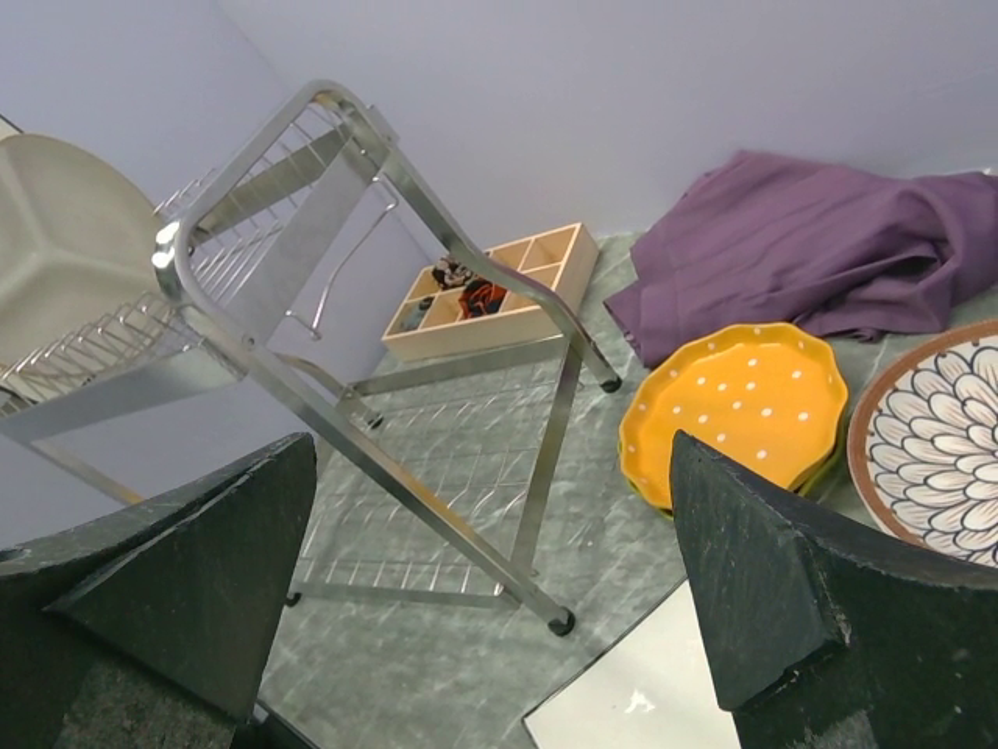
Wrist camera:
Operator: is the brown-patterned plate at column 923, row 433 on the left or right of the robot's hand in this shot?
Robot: right
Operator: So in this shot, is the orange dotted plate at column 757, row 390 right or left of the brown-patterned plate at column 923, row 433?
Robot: left
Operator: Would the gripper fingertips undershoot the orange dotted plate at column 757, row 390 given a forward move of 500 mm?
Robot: No
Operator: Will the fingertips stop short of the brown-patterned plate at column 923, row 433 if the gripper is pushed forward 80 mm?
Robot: Yes
